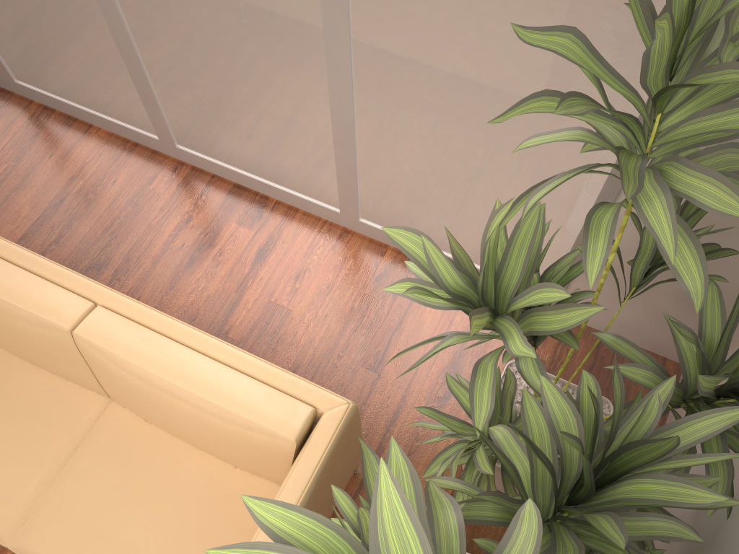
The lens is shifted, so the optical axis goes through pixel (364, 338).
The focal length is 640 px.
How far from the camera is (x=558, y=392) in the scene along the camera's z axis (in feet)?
4.32

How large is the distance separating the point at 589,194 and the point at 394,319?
1.05 m

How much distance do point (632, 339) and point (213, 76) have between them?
82.0 inches

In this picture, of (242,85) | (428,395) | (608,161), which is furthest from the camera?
(428,395)

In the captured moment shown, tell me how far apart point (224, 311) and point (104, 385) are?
82cm

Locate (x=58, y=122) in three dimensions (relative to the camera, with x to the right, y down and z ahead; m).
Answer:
(-1.64, -1.16, 3.42)

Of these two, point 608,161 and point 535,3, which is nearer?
point 535,3

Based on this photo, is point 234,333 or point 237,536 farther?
point 234,333

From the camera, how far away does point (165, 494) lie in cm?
217

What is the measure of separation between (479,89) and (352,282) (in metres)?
1.19

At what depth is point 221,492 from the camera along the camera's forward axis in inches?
85.9

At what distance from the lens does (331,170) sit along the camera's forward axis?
8.98ft

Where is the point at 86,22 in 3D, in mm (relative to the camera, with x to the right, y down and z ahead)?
(-1152, -1312, 2643)

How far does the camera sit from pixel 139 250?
307cm

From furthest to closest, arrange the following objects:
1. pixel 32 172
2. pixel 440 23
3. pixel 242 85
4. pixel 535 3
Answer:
pixel 32 172, pixel 242 85, pixel 440 23, pixel 535 3

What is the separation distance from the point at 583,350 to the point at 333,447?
1445mm

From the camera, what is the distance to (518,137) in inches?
82.2

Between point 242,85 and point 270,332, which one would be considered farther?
point 270,332

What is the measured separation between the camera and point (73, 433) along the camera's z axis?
2.29 m

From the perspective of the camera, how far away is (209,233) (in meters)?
3.11

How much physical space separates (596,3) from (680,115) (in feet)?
1.83

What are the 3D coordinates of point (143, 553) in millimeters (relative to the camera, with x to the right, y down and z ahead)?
(-723, 703, 2085)

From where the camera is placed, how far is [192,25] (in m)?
2.36
